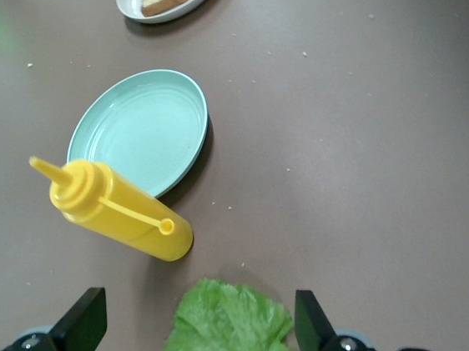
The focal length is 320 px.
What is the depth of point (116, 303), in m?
0.338
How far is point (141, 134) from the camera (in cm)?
42.0
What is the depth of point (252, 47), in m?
0.425
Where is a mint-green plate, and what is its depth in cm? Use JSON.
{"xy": [143, 127], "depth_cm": 42.4}
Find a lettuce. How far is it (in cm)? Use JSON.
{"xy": [229, 332], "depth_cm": 27.8}
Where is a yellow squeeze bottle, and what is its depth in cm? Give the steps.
Location: (98, 199)
Endpoints: (98, 232), (121, 176)
Size in the image = sqrt((121 - 98)**2 + (232 - 176)**2) = 61 px
True size ~ 4.5 cm
Distance = focal length * true size / size in the image = 320 * 4.5 / 61 = 23.6 cm
